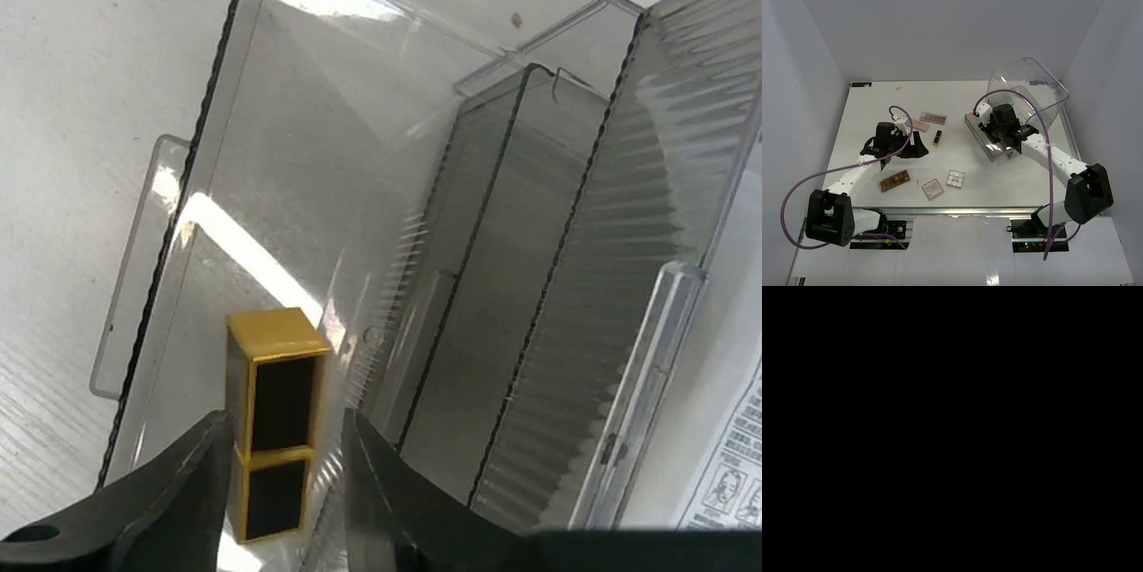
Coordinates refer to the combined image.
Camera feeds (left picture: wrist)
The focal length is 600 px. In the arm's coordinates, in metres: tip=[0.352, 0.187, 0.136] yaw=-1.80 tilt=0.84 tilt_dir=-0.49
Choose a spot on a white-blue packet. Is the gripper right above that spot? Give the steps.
White-blue packet: at (755, 427)
Spot straight below the gripper: (265, 409)
Offset right in the picture ~ 0.109 m
Offset up in the picture ~ 0.001 m
Picture right, in the arm's axes = (cos(yaw), sin(yaw)) = (cos(-1.80), sin(-1.80)) = (-0.227, -0.974)
Picture up, in the arm's axes = (-sin(yaw), cos(yaw)) = (0.974, -0.227)
Move = offset right * picture right + offset up * picture up = 0.109 * (-0.227, -0.974) + 0.001 * (0.974, -0.227) = (-0.024, -0.106) m
New position = tip + move = (0.352, 0.187) + (-0.024, -0.106) = (0.328, 0.081) m
Distance to move = sqrt((-0.024)**2 + (-0.106)**2) = 0.109 m
Lined up (within 0.02 m)? 0.109 >= 0.02, so no
